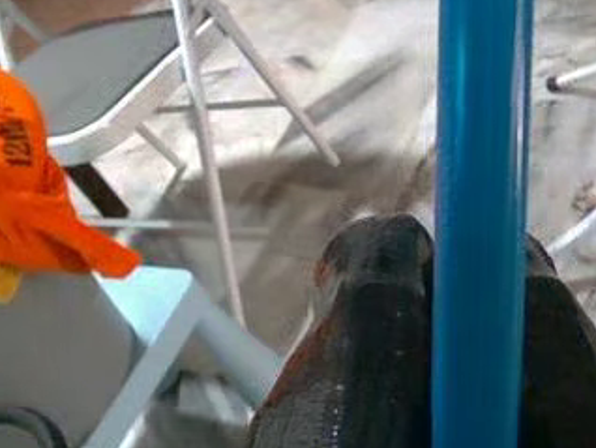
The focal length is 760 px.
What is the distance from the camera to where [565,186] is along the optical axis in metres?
1.174

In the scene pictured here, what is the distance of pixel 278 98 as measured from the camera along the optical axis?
4.393 ft

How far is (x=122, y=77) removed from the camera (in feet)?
3.736

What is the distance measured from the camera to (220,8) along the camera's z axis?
1.215m

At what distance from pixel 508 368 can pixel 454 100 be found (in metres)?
0.021

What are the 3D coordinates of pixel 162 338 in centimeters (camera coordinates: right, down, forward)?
(-15.6, 13.4, 91.3)

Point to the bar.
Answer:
(476, 89)

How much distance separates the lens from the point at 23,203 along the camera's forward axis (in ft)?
2.135

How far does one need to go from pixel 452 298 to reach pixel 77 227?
646 mm

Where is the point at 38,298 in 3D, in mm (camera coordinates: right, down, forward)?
(-248, 73, 770)

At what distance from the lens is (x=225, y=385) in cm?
119.4

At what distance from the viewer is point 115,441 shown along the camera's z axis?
85.6 cm

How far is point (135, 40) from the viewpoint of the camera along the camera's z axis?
1231 millimetres
